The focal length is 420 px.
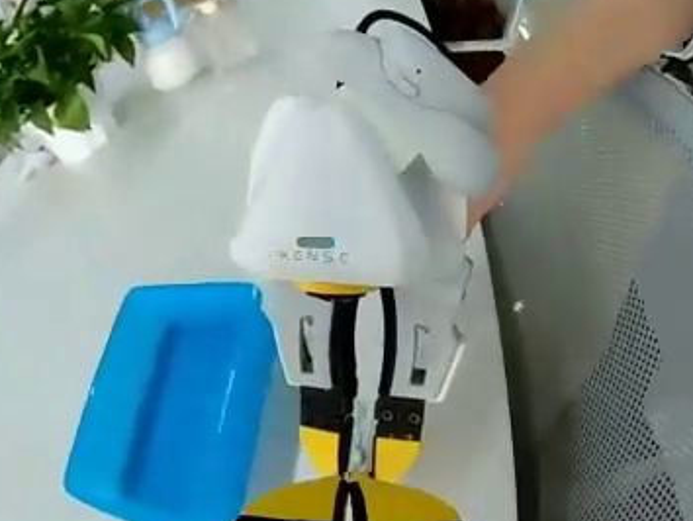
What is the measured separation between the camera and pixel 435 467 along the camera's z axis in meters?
0.219

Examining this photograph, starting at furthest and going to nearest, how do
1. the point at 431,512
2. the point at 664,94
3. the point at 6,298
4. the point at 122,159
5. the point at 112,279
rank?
the point at 122,159 > the point at 6,298 > the point at 112,279 > the point at 664,94 > the point at 431,512

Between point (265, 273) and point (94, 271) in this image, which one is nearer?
point (265, 273)

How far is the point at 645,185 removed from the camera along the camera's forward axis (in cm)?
19.3

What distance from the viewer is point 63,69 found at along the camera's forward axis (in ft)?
1.497

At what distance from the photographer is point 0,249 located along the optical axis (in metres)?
0.525

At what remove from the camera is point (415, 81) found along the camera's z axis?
0.290 ft

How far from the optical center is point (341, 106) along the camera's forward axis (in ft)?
0.322

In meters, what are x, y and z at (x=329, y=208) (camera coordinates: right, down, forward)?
(-0.004, -0.013, 0.101)

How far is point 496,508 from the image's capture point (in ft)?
0.636

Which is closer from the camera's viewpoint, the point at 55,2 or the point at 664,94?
the point at 664,94

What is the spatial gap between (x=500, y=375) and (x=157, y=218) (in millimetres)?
386

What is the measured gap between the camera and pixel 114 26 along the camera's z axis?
19.86 inches

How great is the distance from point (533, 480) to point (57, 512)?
373 mm

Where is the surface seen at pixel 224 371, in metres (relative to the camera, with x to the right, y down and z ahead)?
(-0.091, 0.082, 0.290)

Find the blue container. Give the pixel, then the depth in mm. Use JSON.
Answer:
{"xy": [177, 402], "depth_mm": 281}

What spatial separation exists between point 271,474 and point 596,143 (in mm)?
304

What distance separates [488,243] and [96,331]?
1.218ft

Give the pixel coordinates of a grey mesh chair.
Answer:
(684,416)
